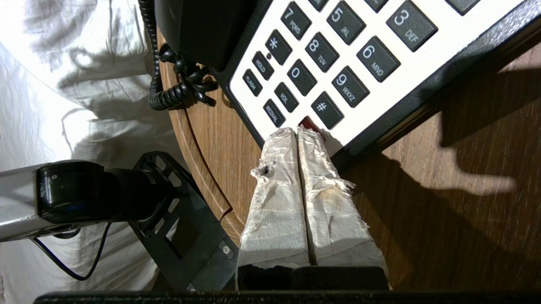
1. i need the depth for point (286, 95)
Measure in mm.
Roughly 143 mm from the viewpoint.
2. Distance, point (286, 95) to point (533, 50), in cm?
10.3 cm
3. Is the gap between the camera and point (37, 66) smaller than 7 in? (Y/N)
N.
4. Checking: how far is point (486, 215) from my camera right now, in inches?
Point (486, 215) sits about 4.9 in away.
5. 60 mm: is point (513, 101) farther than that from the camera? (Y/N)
Y.
